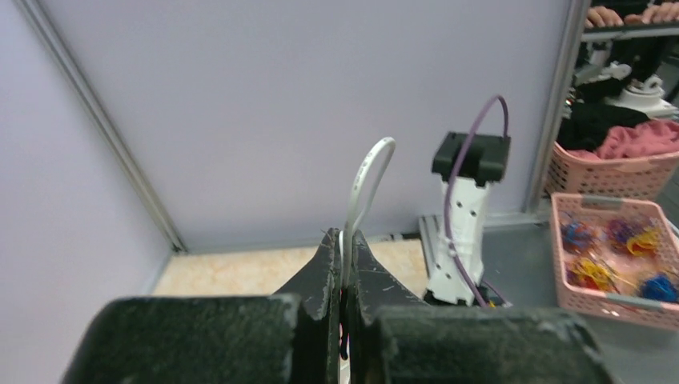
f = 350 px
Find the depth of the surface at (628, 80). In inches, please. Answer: ~45.3 in
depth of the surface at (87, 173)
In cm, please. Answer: ~76.7 cm
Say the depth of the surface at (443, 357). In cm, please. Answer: ~3.0 cm
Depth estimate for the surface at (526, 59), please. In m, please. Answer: ~0.704 m
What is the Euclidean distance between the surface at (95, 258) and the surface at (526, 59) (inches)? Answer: ~40.4 in
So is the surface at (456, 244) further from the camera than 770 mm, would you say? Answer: no
